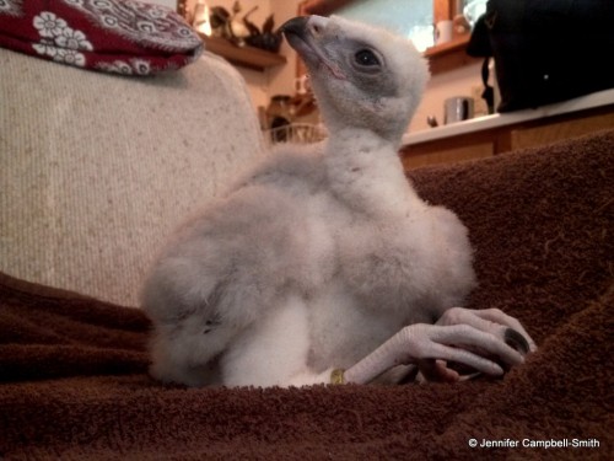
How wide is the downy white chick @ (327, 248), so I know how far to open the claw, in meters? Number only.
0.188
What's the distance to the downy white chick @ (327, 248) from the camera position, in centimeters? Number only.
48.4
